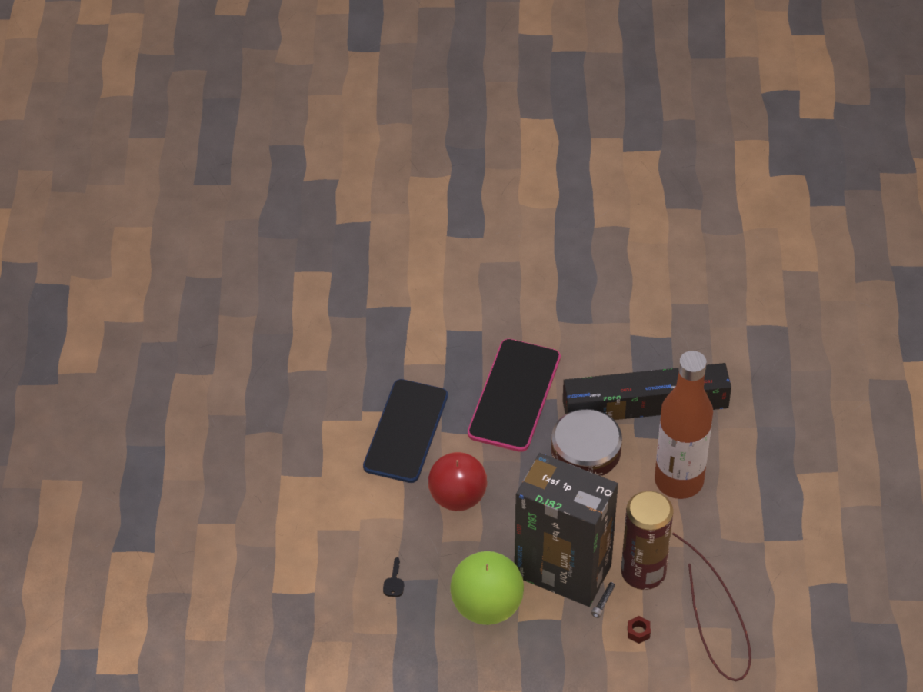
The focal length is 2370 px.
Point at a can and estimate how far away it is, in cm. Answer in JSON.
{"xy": [646, 540], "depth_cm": 267.2}
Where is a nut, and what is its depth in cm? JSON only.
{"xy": [640, 623], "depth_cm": 272.3}
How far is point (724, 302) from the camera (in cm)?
302.5
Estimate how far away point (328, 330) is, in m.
3.001
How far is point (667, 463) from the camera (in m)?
2.793
